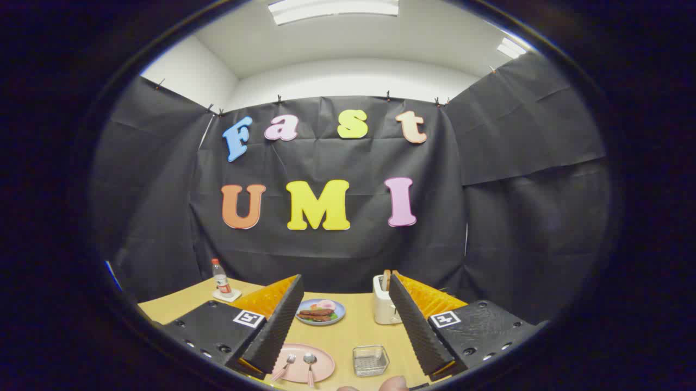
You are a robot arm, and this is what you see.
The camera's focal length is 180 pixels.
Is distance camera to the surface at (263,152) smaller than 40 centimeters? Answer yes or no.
No.

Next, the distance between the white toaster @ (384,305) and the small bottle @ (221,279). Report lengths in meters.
About 0.636 meters.

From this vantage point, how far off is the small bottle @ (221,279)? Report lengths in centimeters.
Roughly 48.0 centimeters from the viewpoint.

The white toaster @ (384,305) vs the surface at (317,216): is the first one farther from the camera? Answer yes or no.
No.

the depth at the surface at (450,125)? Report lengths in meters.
Close to 0.871 meters.

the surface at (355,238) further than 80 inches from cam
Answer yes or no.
No.

